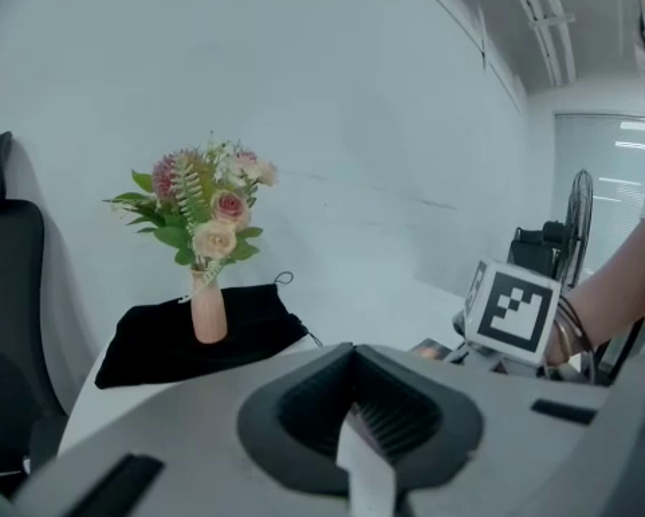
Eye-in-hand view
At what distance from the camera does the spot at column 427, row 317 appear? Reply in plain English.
45.4cm or so.
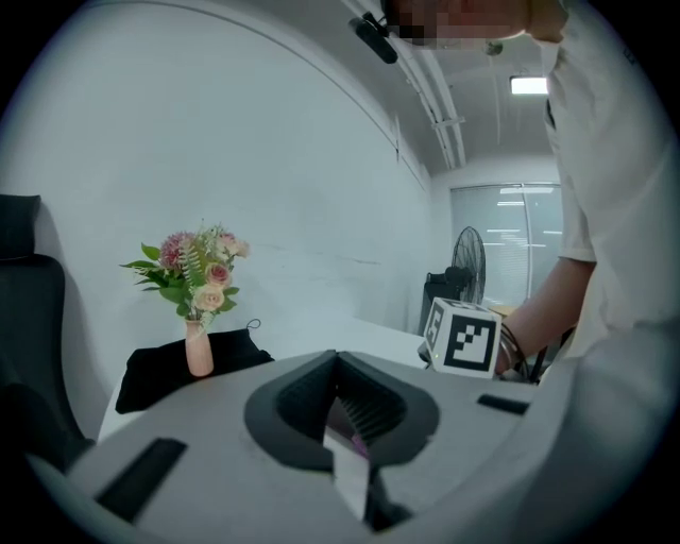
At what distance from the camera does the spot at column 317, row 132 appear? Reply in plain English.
58.6cm or so.
